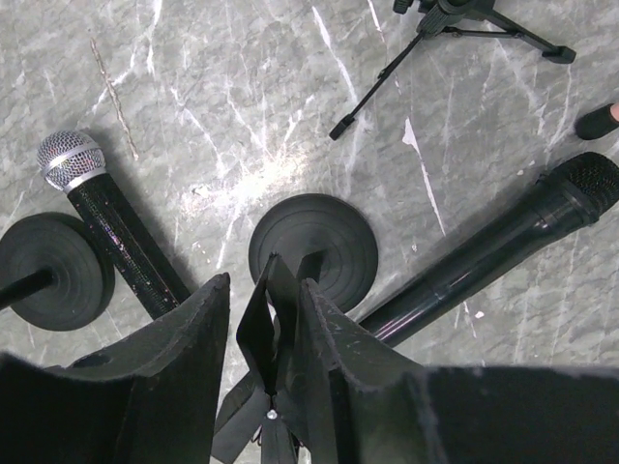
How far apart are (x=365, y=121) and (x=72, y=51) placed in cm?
25.5

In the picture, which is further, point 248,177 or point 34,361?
point 34,361

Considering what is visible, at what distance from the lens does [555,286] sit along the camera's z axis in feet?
1.163

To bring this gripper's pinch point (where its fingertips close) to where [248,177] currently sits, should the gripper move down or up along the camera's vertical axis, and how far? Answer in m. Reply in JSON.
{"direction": "up", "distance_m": 0.065}

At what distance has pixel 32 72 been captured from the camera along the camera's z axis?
1.140 ft

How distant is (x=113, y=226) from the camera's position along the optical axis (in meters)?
0.332

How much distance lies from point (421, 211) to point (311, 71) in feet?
0.470

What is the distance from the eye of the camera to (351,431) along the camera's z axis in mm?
56

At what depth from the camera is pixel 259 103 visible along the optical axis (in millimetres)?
340

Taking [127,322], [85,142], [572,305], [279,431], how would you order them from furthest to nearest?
1. [127,322]
2. [572,305]
3. [85,142]
4. [279,431]

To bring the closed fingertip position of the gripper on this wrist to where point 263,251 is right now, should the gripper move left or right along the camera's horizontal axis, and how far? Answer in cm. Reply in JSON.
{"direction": "left", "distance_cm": 2.3}

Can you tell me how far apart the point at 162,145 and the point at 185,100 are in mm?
44

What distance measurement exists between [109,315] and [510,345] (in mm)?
365

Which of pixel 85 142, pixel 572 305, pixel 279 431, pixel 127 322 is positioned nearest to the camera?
pixel 279 431

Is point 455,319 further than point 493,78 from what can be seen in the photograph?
Yes

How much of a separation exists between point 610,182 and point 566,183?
0.027 metres

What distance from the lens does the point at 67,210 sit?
1.212 ft

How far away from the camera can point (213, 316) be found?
0.108 meters

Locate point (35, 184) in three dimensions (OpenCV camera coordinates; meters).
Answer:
(-0.253, -0.044, 0.368)

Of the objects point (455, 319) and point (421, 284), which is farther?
point (455, 319)

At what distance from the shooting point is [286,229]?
1.127 ft

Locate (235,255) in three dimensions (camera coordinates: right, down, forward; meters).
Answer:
(-0.066, 0.021, 0.368)

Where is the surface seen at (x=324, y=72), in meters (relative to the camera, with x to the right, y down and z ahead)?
(0.011, -0.126, 0.332)

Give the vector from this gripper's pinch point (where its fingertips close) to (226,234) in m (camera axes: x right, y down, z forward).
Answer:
(-0.057, -0.016, 0.216)

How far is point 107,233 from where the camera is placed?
1.091 feet

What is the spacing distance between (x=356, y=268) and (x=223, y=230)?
119mm

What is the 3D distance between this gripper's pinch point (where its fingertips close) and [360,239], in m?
0.201
